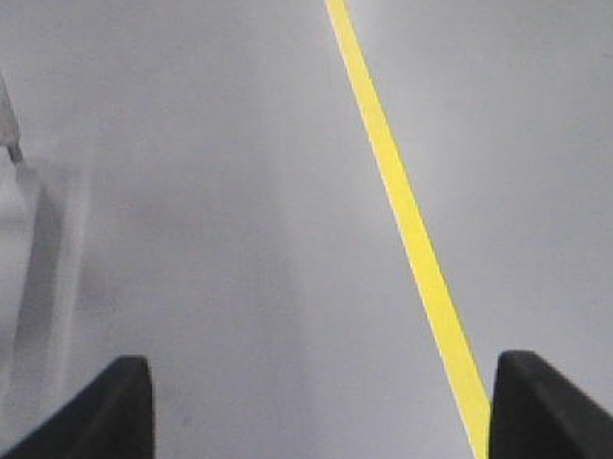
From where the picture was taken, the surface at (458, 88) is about 1.93m away.
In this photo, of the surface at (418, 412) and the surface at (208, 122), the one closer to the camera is the surface at (418, 412).
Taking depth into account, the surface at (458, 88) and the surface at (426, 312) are 0.76m apart.
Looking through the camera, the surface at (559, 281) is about 1.46m away.
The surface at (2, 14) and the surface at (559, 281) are 1.66m apart.
